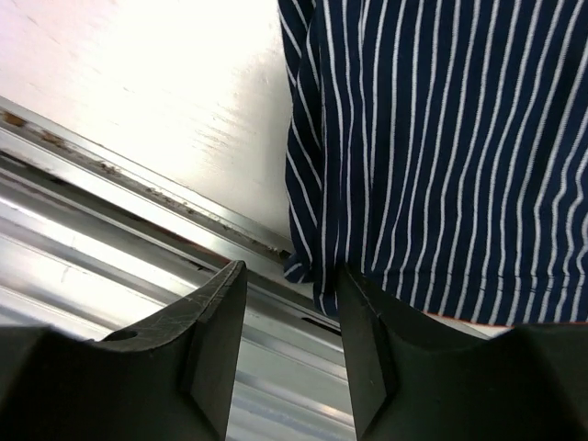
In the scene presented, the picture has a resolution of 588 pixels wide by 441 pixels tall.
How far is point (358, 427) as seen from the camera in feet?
0.349

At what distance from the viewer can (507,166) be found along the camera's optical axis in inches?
5.51

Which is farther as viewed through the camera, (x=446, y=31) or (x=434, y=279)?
(x=434, y=279)

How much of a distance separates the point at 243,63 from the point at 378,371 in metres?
0.110

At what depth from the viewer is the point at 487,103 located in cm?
13.0

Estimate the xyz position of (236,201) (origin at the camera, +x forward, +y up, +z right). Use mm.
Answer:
(152, 7, -23)

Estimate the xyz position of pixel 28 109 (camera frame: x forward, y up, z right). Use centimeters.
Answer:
(14.0, 4.3, -10.3)

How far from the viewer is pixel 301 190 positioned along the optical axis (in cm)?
14.4

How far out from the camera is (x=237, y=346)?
0.417 feet

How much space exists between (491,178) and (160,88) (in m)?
0.133

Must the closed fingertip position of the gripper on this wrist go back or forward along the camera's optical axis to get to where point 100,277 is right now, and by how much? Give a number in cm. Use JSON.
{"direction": "forward", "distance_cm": 2.1}

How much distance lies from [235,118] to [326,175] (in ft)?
0.135

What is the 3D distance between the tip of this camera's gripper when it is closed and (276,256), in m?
0.015

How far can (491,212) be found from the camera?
0.147 meters

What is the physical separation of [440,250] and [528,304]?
48 millimetres

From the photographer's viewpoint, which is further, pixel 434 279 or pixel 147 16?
pixel 434 279

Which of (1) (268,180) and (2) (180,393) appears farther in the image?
(1) (268,180)

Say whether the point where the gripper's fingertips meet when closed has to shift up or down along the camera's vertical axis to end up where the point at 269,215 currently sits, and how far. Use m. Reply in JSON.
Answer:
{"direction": "up", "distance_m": 0.020}

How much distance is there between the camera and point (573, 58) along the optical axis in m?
0.122

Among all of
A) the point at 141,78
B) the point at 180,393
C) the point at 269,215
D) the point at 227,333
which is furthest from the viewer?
the point at 269,215

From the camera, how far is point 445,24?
0.395 ft

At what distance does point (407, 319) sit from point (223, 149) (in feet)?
0.310

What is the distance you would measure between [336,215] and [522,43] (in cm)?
8.7

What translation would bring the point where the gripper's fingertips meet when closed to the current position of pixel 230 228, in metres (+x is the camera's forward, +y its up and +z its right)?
(0.009, 0.015, -0.024)

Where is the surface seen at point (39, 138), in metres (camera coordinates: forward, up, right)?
(0.144, 0.033, -0.102)

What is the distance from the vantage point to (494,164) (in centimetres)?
14.0

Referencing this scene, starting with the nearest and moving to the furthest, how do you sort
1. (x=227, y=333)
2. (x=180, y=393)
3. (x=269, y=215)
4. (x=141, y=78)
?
(x=180, y=393) → (x=227, y=333) → (x=141, y=78) → (x=269, y=215)
